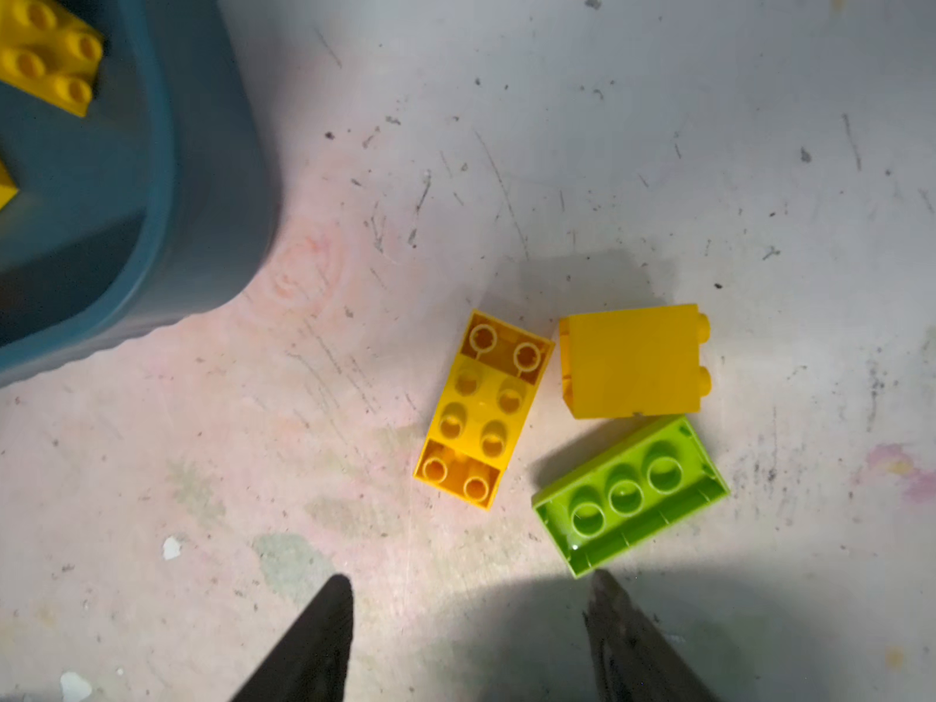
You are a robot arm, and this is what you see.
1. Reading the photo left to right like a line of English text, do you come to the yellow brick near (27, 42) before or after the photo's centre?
Before
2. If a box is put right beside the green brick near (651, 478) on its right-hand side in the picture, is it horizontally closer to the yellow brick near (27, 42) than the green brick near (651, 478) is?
No
